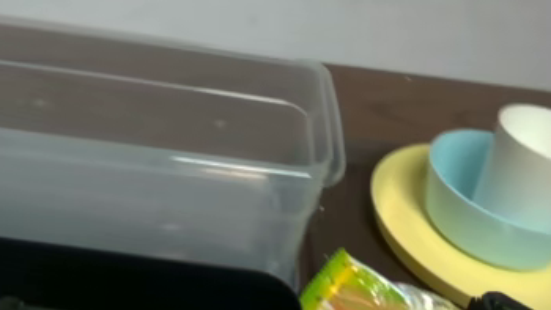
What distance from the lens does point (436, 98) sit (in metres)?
0.588

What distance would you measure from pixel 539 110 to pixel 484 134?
0.056 m

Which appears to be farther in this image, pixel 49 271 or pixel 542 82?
pixel 542 82

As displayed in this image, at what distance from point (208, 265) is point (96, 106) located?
0.166 metres

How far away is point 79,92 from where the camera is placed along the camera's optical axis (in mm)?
356

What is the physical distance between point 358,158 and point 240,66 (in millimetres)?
153

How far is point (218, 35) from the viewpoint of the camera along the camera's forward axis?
0.598 meters

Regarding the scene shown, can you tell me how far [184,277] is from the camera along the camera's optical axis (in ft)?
0.868

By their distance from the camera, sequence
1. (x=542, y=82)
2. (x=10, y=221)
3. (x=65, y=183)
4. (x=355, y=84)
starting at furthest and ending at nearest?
(x=542, y=82), (x=355, y=84), (x=10, y=221), (x=65, y=183)

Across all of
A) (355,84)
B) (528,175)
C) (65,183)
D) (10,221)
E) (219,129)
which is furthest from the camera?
(355,84)

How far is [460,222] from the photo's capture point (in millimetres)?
349

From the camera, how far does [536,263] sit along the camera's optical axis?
0.349m

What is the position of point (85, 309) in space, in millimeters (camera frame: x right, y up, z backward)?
(-103, -83, -272)

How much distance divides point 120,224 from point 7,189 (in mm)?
59

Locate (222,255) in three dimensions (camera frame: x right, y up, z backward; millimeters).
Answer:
(-28, -54, -273)

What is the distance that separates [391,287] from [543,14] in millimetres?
453

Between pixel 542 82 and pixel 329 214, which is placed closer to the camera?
pixel 329 214

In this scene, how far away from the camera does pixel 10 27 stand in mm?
327

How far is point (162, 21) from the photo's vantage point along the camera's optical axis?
58.7cm

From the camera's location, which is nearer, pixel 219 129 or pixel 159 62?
pixel 159 62

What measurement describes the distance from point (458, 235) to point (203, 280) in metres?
0.185

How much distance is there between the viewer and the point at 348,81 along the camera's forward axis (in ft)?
1.944

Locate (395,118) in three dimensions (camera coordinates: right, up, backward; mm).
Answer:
(123, 37, -532)
